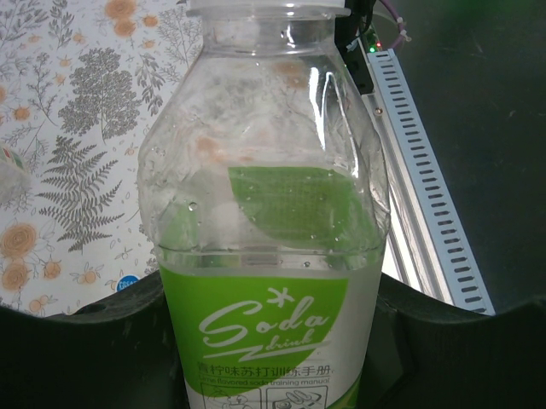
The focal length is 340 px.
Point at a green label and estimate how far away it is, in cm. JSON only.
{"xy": [254, 327], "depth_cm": 7.2}
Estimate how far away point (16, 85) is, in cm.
45.0
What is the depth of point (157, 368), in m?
0.076
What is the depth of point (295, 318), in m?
0.071
